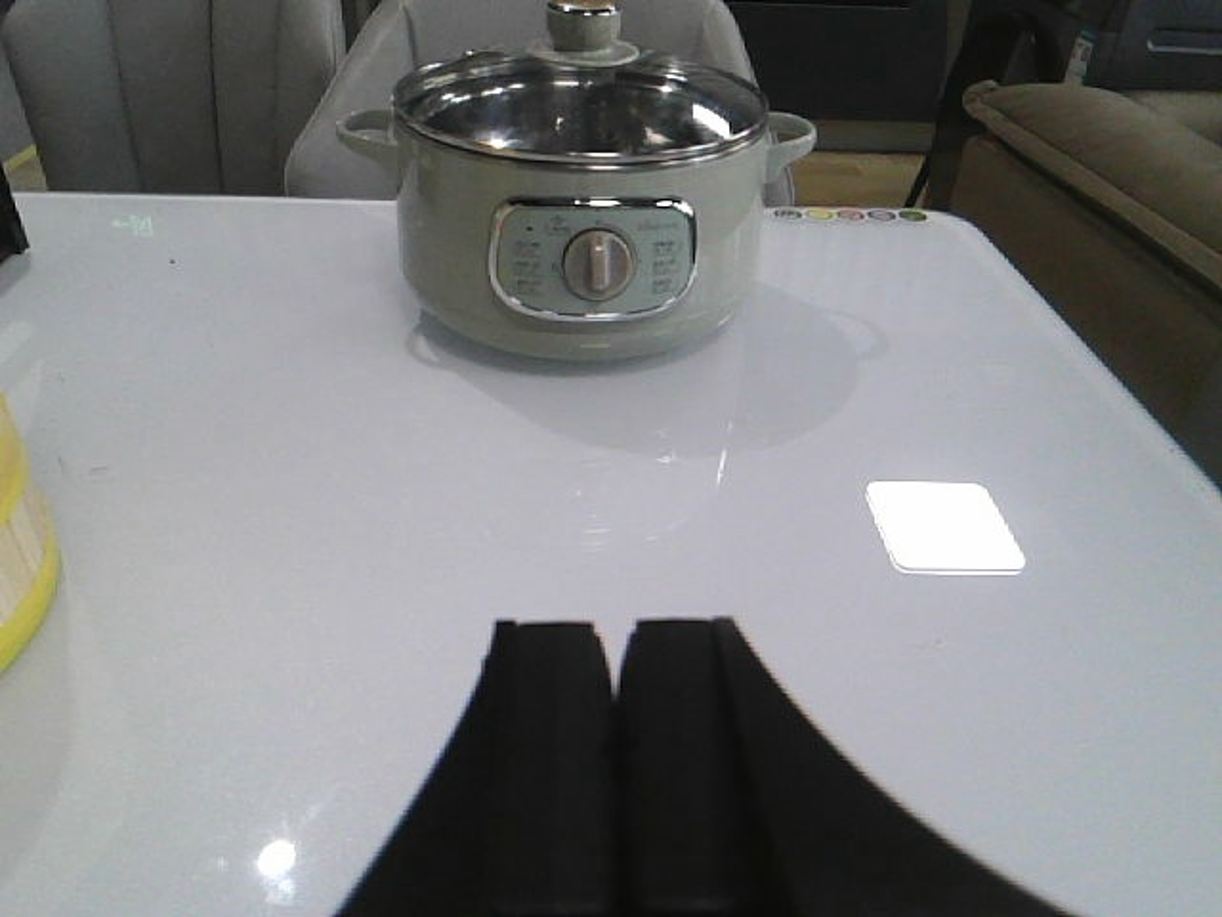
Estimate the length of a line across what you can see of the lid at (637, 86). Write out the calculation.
True size ≈ 22.4 cm
Edges: (423, 67), (761, 98)
Apparent size = √((761 - 423)² + (98 - 67)²) = 339 px
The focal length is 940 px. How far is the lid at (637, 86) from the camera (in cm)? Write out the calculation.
Depth = focal length · true size / apparent size = 940 · 22.4 / 339 = 62.1 cm
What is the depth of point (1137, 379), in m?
1.181
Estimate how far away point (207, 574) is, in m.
0.443
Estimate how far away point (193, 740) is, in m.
0.368
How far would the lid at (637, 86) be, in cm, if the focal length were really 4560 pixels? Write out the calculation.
Depth = focal length · true size / apparent size = 4560 · 22.4 / 339 = 301.3 cm
